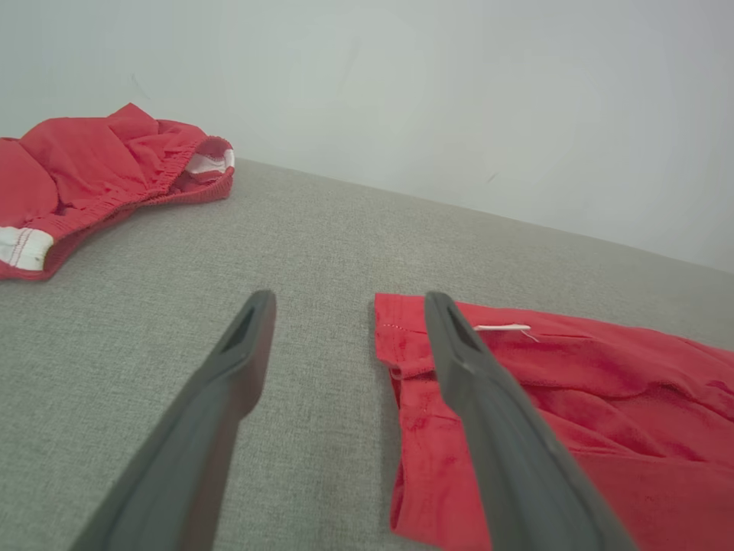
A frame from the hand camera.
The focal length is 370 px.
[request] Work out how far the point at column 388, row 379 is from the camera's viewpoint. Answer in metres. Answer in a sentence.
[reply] Measured from the camera, the point at column 388, row 379 is 0.205 m away.
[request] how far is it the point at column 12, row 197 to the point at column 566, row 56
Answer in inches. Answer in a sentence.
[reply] From the point at column 12, row 197 to the point at column 566, row 56 it is 26.1 in.
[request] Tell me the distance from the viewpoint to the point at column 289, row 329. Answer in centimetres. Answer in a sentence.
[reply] From the lens, the point at column 289, row 329 is about 21.7 cm away.
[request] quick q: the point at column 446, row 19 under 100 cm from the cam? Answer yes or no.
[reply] Yes
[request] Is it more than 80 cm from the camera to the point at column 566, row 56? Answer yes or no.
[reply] No
